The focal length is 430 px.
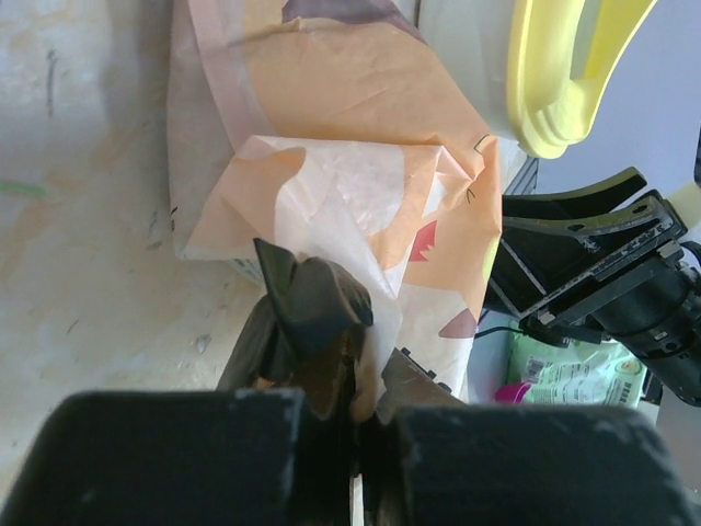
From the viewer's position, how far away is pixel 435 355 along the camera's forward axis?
0.170m

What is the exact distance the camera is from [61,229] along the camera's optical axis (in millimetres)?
141

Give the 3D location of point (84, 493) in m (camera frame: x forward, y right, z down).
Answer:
(0.029, -0.019, 0.016)

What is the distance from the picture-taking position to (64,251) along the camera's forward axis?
0.468 feet

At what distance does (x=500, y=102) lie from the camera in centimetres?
27.6

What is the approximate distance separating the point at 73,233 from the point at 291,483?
14.7 centimetres

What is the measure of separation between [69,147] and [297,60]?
0.282ft

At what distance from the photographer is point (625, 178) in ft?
0.907

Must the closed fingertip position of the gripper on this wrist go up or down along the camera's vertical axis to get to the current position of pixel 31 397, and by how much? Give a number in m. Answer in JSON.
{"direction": "down", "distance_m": 0.026}

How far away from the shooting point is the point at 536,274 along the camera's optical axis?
267mm

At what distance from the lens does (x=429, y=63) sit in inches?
6.88

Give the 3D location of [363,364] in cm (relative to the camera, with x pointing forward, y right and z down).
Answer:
(9.6, 0.2, 2.2)

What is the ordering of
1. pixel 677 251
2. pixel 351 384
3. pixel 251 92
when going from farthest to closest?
pixel 677 251 > pixel 251 92 > pixel 351 384

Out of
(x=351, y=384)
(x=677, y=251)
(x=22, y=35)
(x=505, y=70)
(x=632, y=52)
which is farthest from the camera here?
(x=632, y=52)

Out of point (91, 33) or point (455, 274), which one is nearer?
point (91, 33)

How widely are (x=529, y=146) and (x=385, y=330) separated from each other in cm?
26.9

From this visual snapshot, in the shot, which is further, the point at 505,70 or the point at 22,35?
the point at 505,70

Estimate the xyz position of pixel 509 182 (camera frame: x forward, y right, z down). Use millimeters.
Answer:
(610, 220, -116)

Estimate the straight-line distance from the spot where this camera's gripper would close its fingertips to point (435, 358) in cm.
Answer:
4.1

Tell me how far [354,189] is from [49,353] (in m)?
0.119

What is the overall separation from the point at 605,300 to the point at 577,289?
0.63 inches

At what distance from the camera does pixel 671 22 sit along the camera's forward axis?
0.532 metres

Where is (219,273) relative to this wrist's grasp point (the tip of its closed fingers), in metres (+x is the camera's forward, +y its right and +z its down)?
(0.052, -0.065, -0.015)

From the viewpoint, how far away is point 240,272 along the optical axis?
0.680 ft

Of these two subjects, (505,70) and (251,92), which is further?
(505,70)

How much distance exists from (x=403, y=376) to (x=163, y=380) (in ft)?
0.462

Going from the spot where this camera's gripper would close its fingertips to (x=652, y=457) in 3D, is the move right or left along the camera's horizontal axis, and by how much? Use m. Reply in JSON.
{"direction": "right", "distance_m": 0.020}
